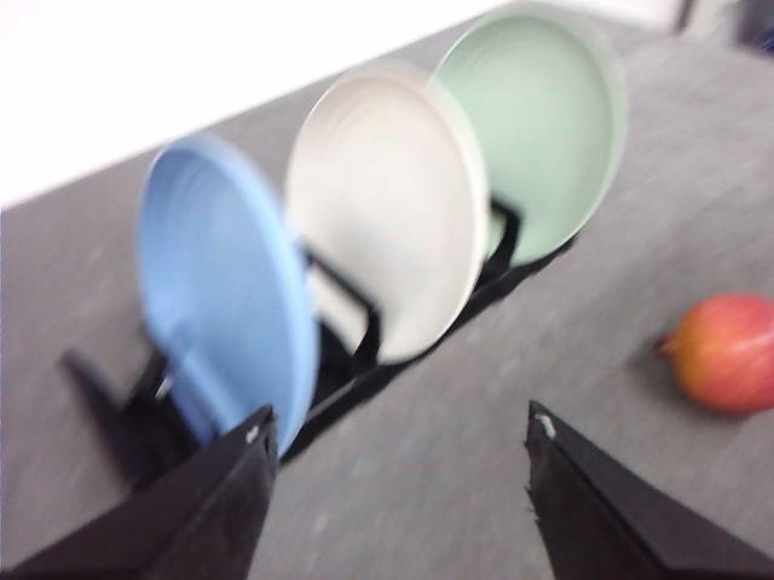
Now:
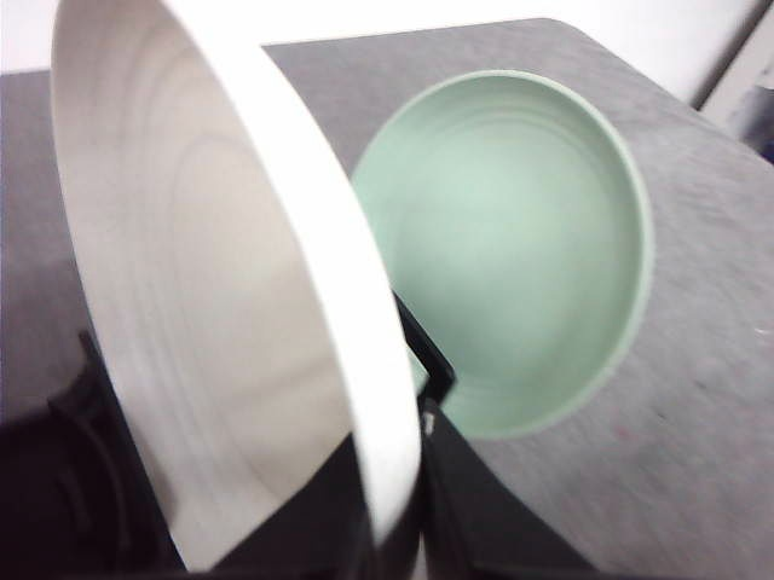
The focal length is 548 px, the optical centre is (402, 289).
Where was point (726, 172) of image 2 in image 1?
[697, 67]
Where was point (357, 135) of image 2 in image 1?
hidden
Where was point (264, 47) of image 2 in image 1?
[313, 85]
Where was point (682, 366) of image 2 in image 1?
[691, 199]
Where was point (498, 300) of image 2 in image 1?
[536, 165]
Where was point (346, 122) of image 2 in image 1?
hidden
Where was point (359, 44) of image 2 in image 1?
[380, 62]
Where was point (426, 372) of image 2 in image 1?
[502, 222]
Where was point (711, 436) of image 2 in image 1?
[724, 234]
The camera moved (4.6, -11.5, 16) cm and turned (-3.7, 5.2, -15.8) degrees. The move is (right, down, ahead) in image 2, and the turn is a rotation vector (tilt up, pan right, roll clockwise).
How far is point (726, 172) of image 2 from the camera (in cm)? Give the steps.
Match in image 1: (697, 67)
Lens distortion: small
With the camera's turn undone = (697, 67) rotated by (3.7, -5.2, 15.8) degrees = (694, 118)
Disparity in y = 118 - 172 = -54 px
Pixels from centre = 118 - 289 = -171 px
Depth = (focal length * move down - pixels from centre * move ahead) / disparity = (548 * (-11.5) - (-171) * 16) / (-54) = (-6302 - (-2736)) / (-54) = -3566 / (-54) = 66.0 cm
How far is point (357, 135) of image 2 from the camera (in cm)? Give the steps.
Match in image 1: hidden, so can't triangulate
Estimated depth ≈ 54.4 cm
